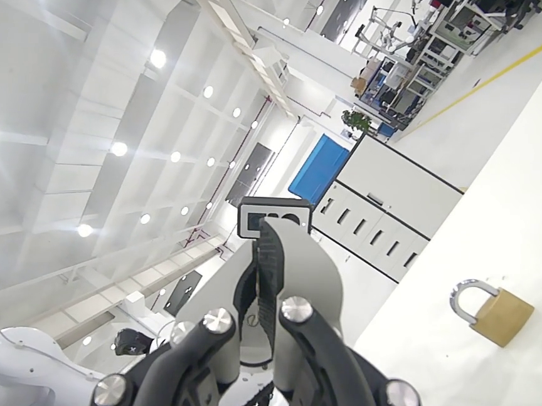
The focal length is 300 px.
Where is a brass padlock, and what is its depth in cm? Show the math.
Position in the image: (502, 316)
Edges: (474, 330), (500, 289)
Size in the image = sqrt((500 - 474)**2 + (330 - 289)**2) = 49 px
Physical size ~ 4.2 cm
Depth = focal length * physical size / size in the image = 300 * 4.2 / 49 = 25.7 cm
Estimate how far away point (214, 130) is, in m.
5.84
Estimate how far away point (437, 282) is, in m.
0.41
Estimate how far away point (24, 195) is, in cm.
336.0
